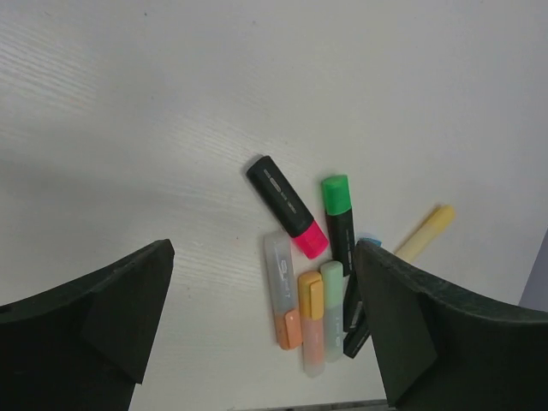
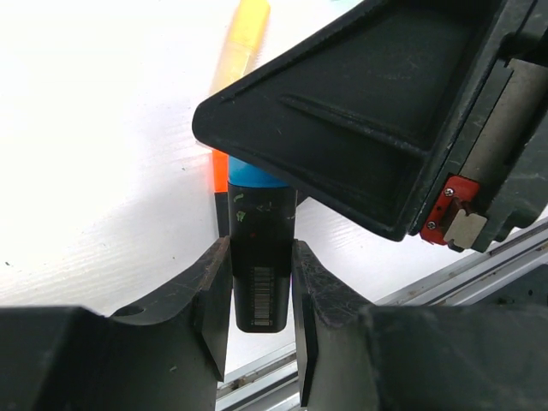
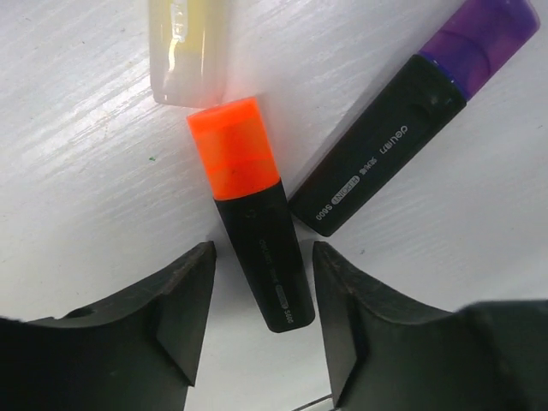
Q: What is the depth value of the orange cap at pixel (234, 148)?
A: 119 mm
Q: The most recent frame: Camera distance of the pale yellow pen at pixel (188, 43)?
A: 108 mm
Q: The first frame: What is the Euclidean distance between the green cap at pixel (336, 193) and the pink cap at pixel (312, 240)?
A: 47 mm
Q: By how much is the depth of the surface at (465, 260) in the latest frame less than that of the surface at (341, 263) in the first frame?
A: 168 mm
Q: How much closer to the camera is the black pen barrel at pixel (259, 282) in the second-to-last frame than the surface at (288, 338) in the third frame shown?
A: 29 mm
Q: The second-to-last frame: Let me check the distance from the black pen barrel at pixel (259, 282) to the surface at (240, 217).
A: 31 mm
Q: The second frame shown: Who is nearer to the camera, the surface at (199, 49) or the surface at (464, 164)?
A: The surface at (464, 164)
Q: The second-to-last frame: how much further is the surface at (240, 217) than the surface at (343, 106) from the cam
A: 34 mm
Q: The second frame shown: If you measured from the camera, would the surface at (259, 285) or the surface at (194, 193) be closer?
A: The surface at (259, 285)
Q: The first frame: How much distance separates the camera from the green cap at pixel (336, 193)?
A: 304 mm
